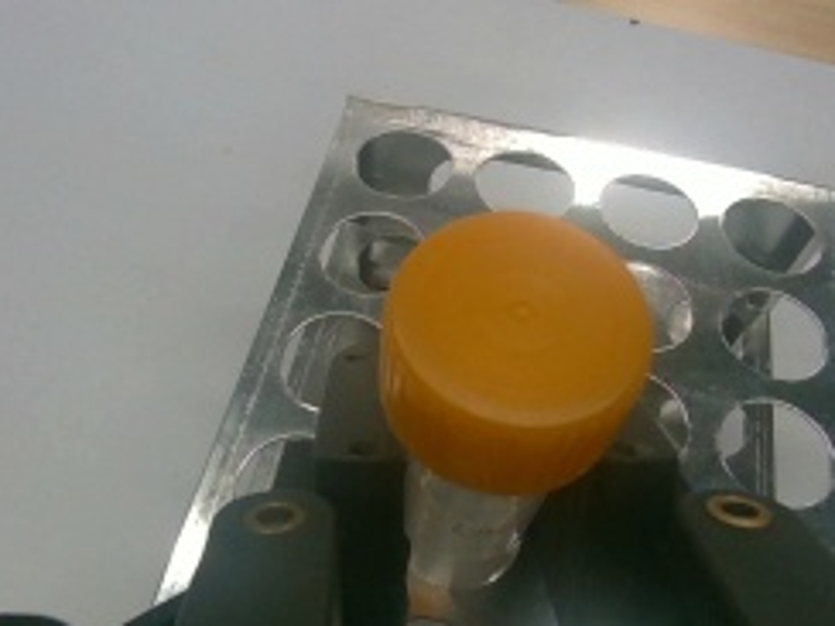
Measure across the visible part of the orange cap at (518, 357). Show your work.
Actual size ≈ 1.9 cm
Edges: (391, 294), (624, 410)
Apparent size = √((624 − 391)² + (410 − 294)²) = 260 px
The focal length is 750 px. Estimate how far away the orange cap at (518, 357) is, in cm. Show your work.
Distance from the camera = focal length × actual size / apparent size = 750 × 1.9 / 260 = 5.5 cm
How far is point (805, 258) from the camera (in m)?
0.139
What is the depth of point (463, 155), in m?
0.148
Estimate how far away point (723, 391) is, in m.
0.123
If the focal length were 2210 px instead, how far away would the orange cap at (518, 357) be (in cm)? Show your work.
Distance from the camera = focal length × actual size / apparent size = 2210 × 1.9 / 260 = 16.1 cm
